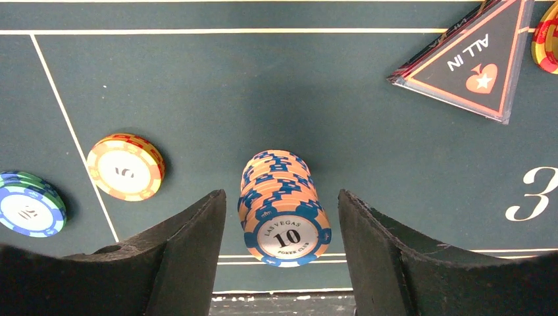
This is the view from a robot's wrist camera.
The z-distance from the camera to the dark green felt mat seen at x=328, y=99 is 0.150 m.
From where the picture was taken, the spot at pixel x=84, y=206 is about 0.182 m away.
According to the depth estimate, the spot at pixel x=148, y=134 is 0.158 m from the camera.
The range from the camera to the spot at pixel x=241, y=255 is 0.209 m.
